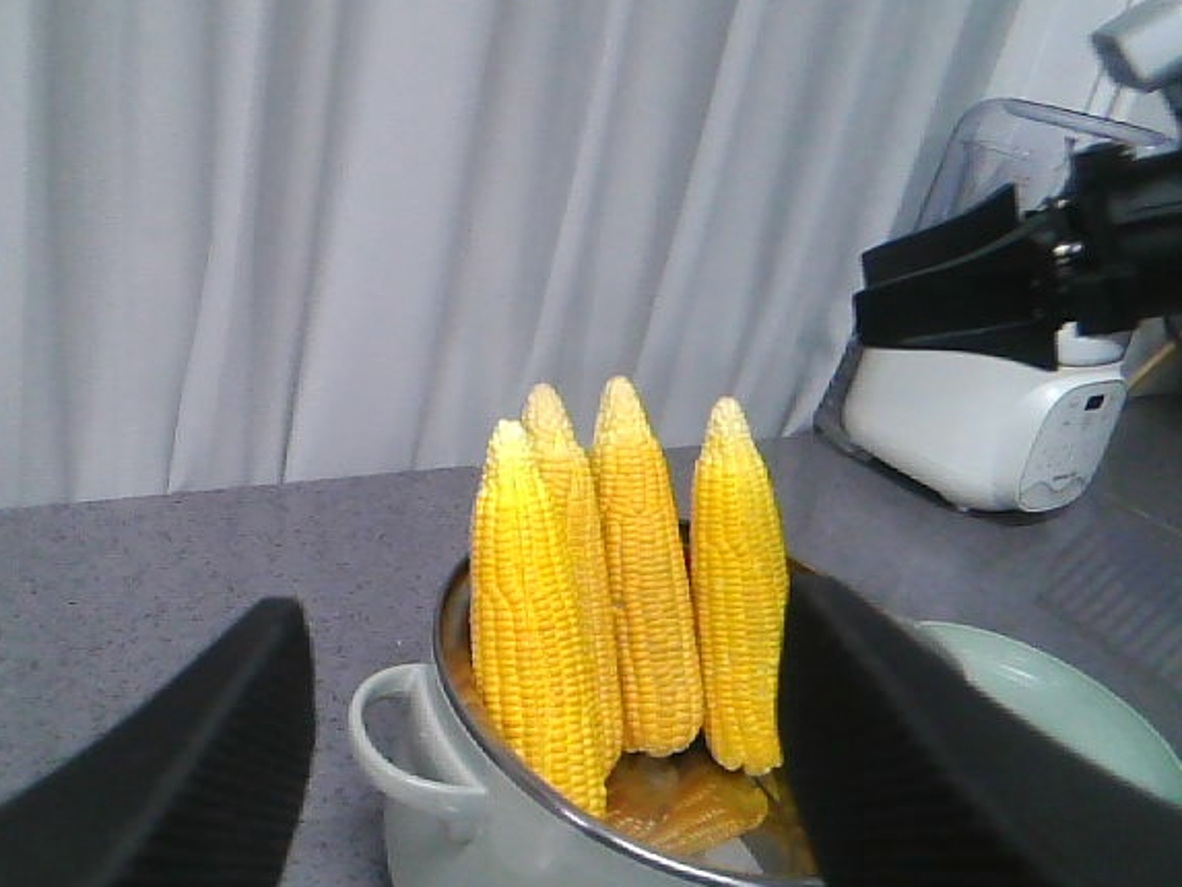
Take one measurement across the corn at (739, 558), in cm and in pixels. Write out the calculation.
Actual span: about 17.4 cm
Opposite edges: (739, 407), (739, 768)
Apparent span = 768 - 407 = 361 px
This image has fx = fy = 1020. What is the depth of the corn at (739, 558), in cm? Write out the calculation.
Distance = focal length * actual span / apparent span = 1020 * 17.4 / 361 = 49.2 cm
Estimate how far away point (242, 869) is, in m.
0.095
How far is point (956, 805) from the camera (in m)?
0.077
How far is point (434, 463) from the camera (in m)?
0.843
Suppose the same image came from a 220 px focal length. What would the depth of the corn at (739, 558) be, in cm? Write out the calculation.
Distance = focal length * actual span / apparent span = 220 * 17.4 / 361 = 10.6 cm
